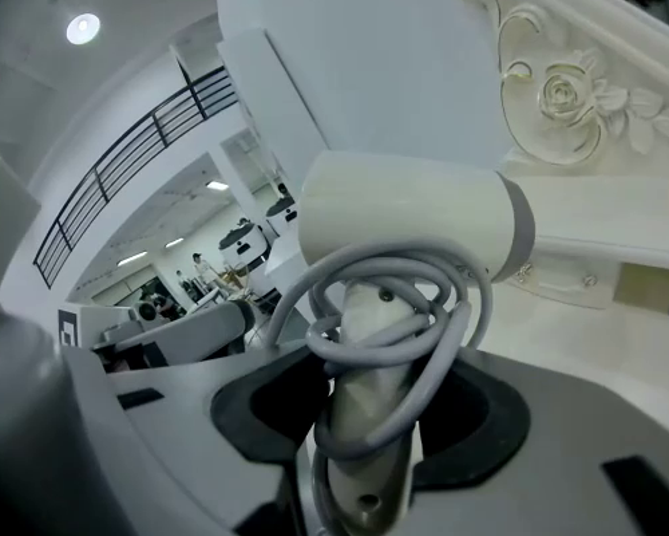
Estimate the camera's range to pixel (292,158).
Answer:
Somewhere near 87.8 cm.
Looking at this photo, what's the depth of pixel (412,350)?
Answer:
Close to 8.0 cm.
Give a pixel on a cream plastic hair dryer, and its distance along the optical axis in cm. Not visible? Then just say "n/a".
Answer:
(402,223), 9.1 cm
